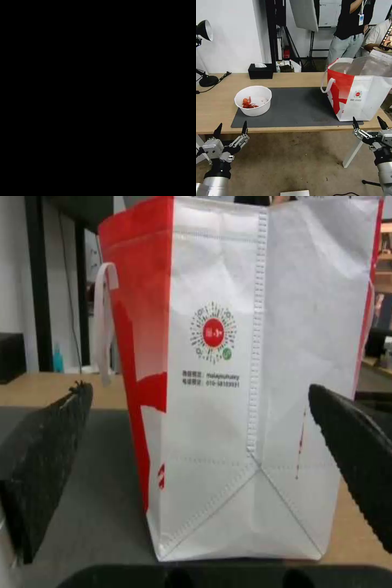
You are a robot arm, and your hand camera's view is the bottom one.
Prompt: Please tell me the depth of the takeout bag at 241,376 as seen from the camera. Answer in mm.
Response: Depth: 268 millimetres.

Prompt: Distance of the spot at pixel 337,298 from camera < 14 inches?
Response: yes

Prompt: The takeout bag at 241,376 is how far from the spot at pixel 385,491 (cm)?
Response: I'd say 18.7 centimetres.

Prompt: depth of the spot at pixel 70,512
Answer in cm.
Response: Approximately 34.4 centimetres.

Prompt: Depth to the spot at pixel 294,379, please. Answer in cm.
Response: The spot at pixel 294,379 sits about 27.1 centimetres away.

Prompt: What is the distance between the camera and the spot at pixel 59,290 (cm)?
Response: 116.1 centimetres or so.

